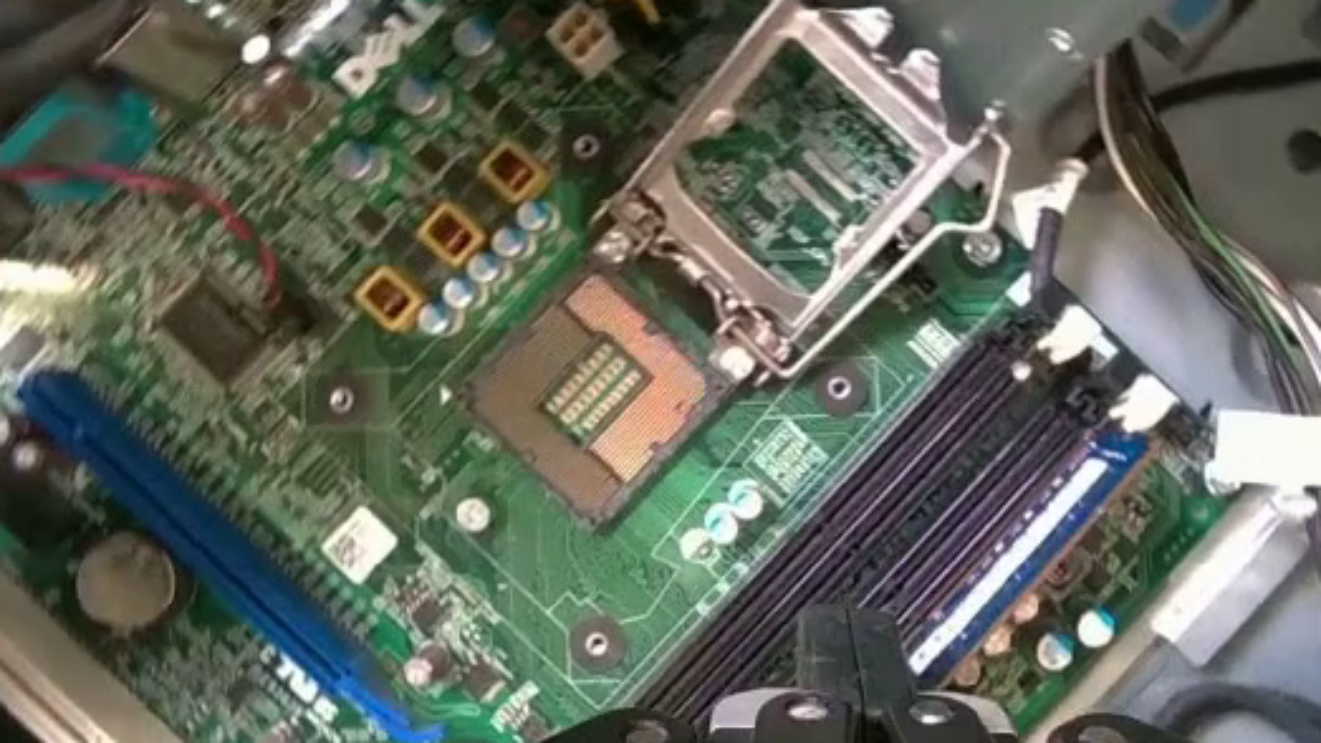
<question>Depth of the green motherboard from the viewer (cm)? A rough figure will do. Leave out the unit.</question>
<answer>21</answer>
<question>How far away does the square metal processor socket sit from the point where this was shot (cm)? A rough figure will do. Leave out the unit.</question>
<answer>21</answer>
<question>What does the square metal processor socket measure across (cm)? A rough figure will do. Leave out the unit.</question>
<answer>4</answer>
